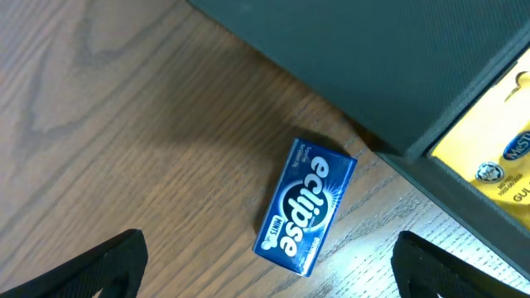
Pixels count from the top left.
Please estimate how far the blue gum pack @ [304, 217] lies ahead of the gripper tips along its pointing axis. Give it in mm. Around 55 millimetres forward.
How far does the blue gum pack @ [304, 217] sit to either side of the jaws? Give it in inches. Estimate: 0.9 inches to the right.
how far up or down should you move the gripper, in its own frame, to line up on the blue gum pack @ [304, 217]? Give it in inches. Move 1.4 inches down.
